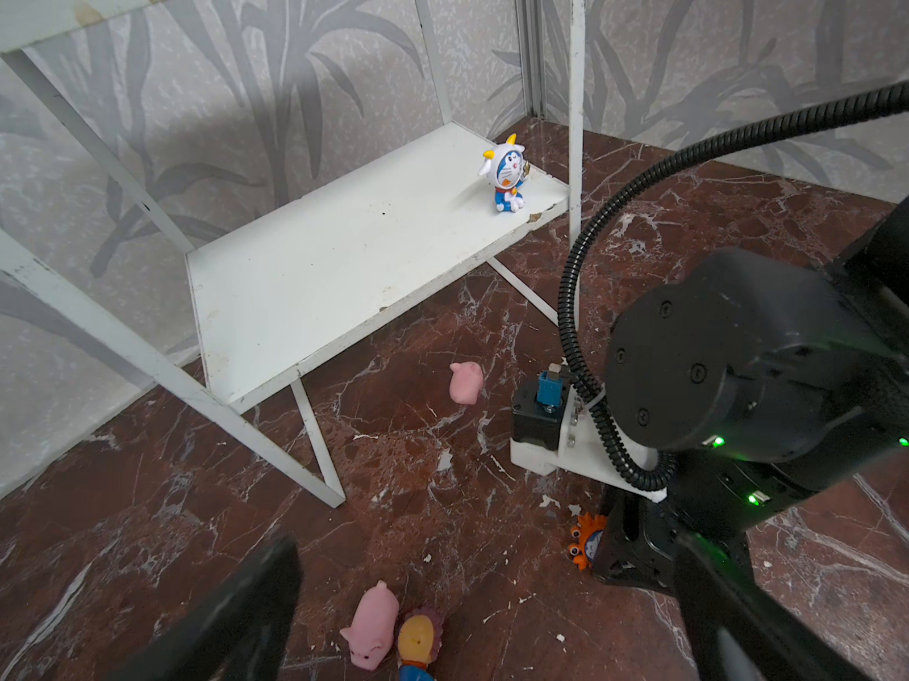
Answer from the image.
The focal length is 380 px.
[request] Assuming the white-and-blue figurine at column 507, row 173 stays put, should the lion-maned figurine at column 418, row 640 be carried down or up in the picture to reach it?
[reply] Up
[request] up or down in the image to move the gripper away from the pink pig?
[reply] Up
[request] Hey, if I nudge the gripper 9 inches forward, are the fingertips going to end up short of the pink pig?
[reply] No
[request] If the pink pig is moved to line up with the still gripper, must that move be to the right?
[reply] Yes
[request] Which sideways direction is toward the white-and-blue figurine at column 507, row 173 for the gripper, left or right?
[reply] Right
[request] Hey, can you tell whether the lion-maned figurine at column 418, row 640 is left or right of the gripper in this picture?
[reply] Left
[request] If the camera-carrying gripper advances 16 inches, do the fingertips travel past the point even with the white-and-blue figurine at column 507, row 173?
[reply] Yes
